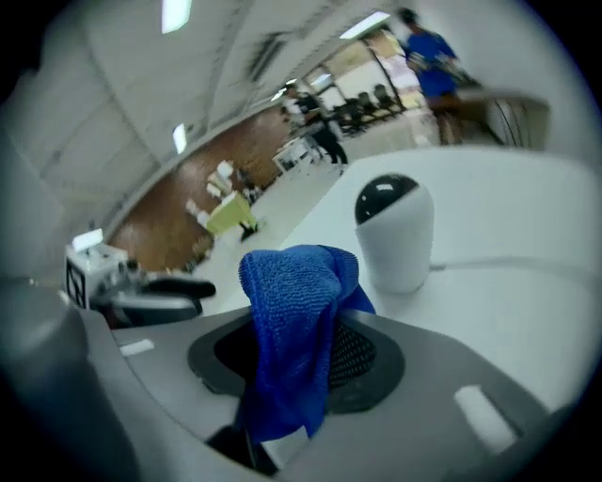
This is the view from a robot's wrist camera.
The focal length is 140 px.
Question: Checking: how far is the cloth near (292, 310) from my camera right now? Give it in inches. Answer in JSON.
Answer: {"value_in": 2.7}

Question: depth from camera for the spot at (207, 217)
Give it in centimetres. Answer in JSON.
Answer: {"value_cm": 347.9}

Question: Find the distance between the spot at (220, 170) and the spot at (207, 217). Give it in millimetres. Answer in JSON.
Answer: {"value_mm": 1331}

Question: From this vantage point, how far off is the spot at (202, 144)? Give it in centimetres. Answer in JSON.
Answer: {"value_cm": 320.8}

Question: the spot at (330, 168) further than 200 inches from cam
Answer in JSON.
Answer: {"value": false}

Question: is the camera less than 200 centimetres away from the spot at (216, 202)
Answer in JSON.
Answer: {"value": false}

